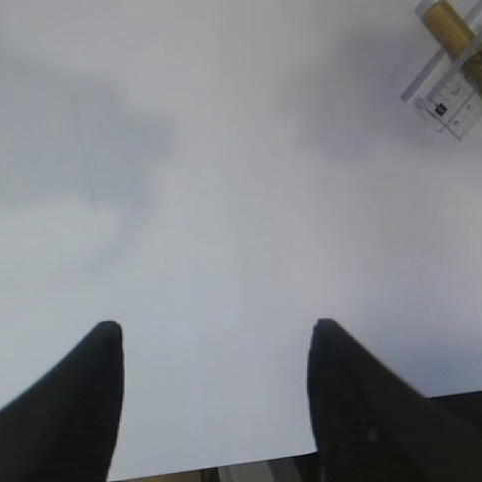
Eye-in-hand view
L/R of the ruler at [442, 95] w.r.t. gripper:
right
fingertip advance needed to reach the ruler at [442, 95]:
0.168 m
